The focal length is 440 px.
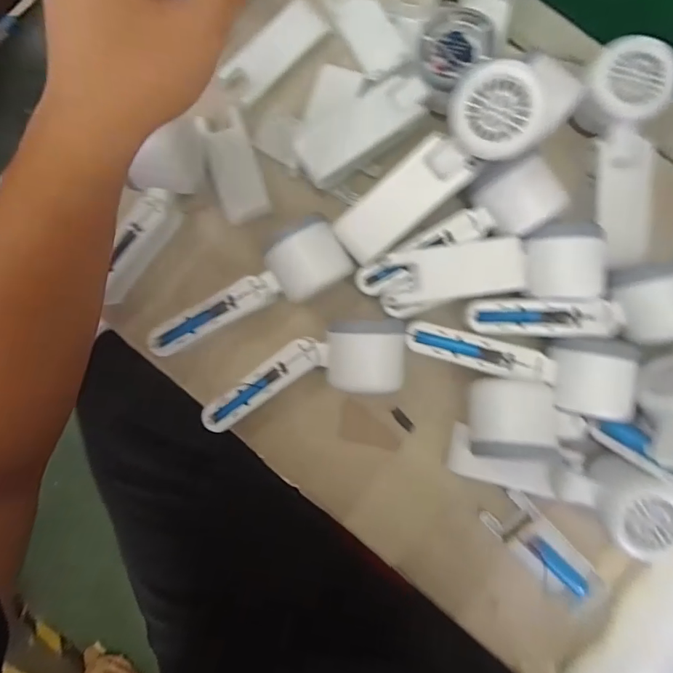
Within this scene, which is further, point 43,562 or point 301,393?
point 43,562

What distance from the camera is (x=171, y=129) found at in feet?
1.136

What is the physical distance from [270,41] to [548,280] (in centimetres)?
30.0

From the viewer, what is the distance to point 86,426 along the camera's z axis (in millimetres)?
465

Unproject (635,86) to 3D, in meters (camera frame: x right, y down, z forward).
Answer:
(0.212, -0.177, 0.303)

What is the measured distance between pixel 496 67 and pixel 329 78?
0.504 feet

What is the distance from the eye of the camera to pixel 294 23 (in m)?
0.354

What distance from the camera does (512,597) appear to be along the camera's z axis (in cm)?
38.2

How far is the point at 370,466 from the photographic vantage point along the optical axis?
382 millimetres

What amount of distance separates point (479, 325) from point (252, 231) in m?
0.198

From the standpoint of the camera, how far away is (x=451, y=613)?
388mm

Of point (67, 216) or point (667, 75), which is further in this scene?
point (667, 75)

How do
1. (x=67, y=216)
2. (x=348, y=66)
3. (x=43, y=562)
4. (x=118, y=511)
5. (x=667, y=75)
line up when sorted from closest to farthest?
1. (x=67, y=216)
2. (x=667, y=75)
3. (x=348, y=66)
4. (x=118, y=511)
5. (x=43, y=562)

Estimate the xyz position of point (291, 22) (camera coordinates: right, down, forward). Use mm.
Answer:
(-38, -267, 354)

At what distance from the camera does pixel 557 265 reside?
0.328 meters

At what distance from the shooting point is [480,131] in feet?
0.900

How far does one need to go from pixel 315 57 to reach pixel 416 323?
0.798 feet

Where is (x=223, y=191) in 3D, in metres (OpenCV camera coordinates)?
(-0.096, -0.123, 0.363)

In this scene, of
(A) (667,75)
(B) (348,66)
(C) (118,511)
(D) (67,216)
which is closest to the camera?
(D) (67,216)

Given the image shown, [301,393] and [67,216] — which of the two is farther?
[301,393]

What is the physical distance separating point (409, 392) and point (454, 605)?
0.178m

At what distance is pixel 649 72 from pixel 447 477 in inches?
13.08

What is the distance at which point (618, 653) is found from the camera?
1.231 feet
